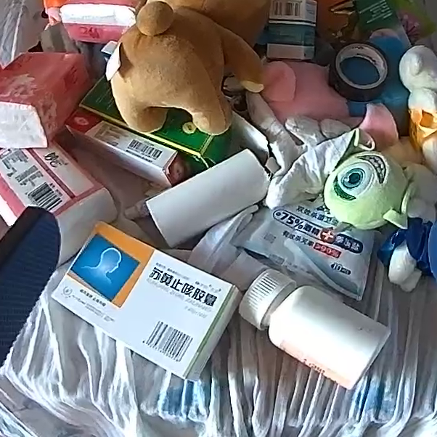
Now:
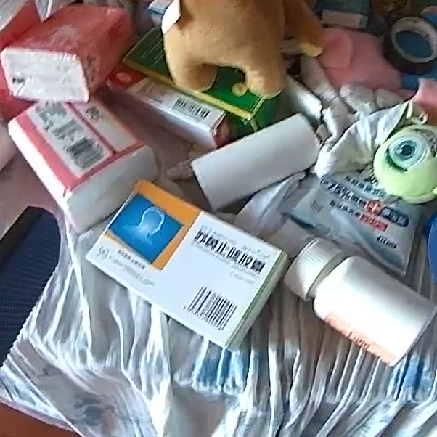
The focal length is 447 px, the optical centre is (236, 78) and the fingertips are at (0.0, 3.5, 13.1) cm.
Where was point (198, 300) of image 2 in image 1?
[156, 334]
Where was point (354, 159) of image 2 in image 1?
[304, 189]
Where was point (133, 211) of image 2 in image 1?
[93, 252]
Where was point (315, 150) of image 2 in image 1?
[265, 183]
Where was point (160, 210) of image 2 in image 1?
[118, 250]
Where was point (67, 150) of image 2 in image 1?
[28, 196]
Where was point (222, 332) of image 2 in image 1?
[179, 364]
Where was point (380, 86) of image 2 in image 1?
[325, 116]
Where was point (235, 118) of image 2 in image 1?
[187, 156]
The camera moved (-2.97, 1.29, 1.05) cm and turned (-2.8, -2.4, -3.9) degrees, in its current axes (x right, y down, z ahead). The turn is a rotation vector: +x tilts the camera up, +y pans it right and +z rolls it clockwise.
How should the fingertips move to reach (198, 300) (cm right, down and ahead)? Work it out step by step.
Match in image 1: (156, 334)
Lens distortion: too large to triangulate
Depth by eye ≈ 26.9 cm
Right of the camera ≈ -2.5 cm
Down from the camera ≈ 14.6 cm
Offset = (right, down, depth) − fingertips = (-2.5, 14.6, 26.9) − (0.0, 3.5, 13.1) = (-2.5, 11.1, 13.8) cm
Between the fingers? no
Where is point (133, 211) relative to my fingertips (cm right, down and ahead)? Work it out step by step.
Match in image 1: (93, 252)
Lens distortion: too large to triangulate
Depth by eye ≈ 31.9 cm
Right of the camera ≈ -7.7 cm
Down from the camera ≈ 10.0 cm
Offset = (right, down, depth) − fingertips = (-7.7, 10.0, 31.9) − (0.0, 3.5, 13.1) = (-7.7, 6.5, 18.8) cm
Between the fingers? no
